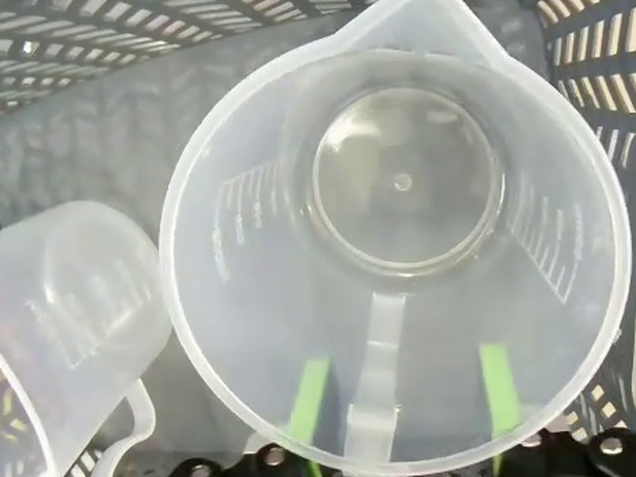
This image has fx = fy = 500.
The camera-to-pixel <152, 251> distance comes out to 221 mm.
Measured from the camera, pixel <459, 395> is 118 mm away.
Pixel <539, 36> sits 174 mm from the camera.
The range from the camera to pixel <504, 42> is 178 mm.
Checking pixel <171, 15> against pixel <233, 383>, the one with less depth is pixel <233, 383>.
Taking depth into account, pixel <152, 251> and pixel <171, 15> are 110 mm apart.
